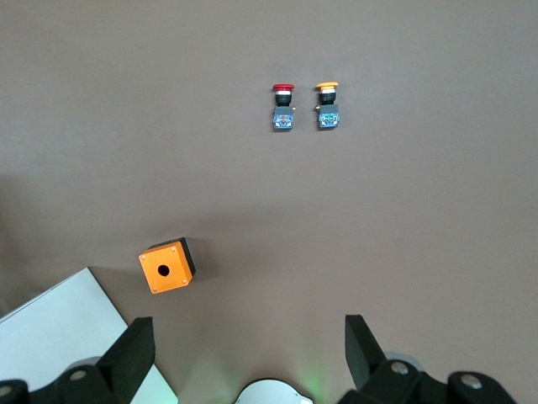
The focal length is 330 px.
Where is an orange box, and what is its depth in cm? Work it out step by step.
Position in the image: (166, 263)
Endpoints: (145, 273), (191, 258)
Span in the image = sqrt((191 - 145)^2 + (273 - 258)^2) = 48 px
True span ≈ 8.8 cm
Distance from the camera = focal length * true span / span in the image = 330 * 8.8 / 48 = 60.5 cm
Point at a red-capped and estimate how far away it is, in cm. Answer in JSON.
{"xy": [284, 86], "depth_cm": 56.5}
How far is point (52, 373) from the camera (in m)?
0.46
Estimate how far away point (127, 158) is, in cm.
61.8
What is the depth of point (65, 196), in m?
0.63
